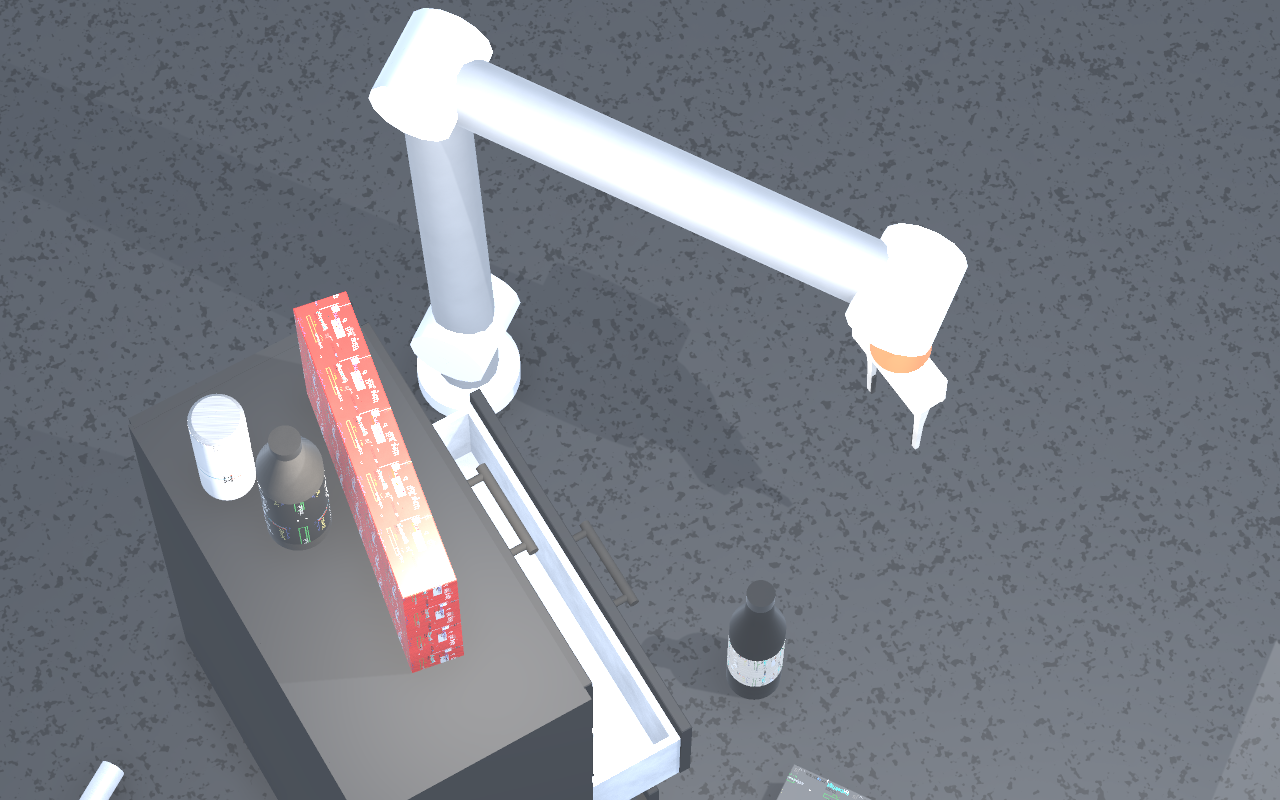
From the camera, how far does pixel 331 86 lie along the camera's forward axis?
4.536 m

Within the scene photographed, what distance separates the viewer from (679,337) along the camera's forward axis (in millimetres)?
4403

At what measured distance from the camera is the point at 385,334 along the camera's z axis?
440.2 centimetres

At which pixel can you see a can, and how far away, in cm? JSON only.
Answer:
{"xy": [221, 446], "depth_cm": 358.6}

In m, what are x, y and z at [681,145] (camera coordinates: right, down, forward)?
(0.048, -0.294, 4.507)

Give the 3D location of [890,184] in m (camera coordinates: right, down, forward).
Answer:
(0.288, -0.248, 4.487)

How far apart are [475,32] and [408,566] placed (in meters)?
0.581

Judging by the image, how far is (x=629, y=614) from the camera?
4260 millimetres

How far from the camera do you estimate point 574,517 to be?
4.309 meters

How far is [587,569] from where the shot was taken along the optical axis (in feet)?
13.082

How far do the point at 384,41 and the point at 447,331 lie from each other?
50.3 cm

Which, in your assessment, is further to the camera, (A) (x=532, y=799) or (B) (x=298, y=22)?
(B) (x=298, y=22)

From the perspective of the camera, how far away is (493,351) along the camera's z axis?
13.916ft

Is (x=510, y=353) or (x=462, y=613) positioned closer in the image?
(x=462, y=613)

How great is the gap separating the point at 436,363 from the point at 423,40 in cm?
60.1

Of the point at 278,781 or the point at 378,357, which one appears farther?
the point at 278,781

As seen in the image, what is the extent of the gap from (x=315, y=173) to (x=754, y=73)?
0.524 meters

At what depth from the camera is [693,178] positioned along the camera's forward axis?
12.253 ft
